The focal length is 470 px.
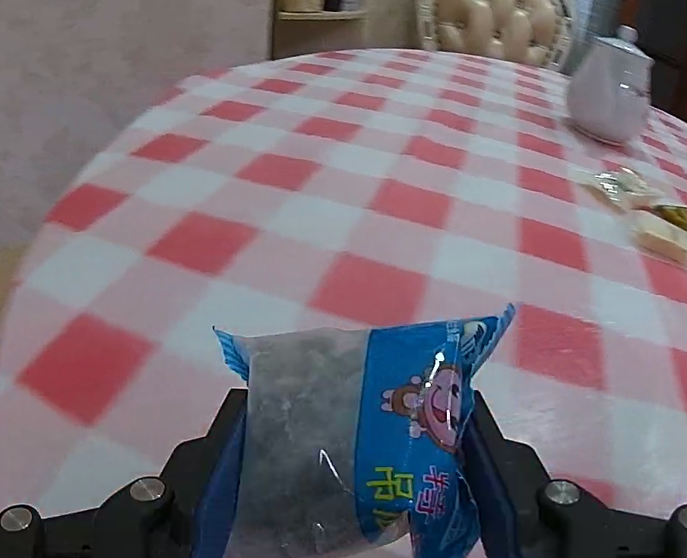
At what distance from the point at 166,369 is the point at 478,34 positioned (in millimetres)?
1354

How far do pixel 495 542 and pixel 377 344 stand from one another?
0.170 ft

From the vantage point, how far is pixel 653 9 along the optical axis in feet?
6.136

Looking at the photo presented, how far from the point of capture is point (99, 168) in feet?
1.132

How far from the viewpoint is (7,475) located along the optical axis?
5.61 inches

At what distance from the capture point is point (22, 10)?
2.304 feet

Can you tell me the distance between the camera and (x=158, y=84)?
915mm

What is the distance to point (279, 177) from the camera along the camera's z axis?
353 mm

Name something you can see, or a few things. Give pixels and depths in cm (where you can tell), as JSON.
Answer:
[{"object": "white lidded pot", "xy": [611, 89], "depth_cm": 49.1}, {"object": "blue-and-clear snack packet", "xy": [352, 439]}, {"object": "checked tablecloth", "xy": [360, 179], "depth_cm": 36.2}]

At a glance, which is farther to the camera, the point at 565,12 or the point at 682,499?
the point at 565,12

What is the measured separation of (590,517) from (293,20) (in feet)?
3.776

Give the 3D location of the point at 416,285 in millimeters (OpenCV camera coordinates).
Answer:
(42, 4, 266)

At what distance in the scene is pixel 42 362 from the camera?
190mm

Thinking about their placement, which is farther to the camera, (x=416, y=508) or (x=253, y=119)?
(x=253, y=119)

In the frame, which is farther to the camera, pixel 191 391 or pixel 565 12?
pixel 565 12

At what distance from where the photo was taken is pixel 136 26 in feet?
2.686

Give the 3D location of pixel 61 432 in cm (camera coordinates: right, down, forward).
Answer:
(-11.9, 6.4, 16.4)

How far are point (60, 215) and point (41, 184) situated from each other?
898mm
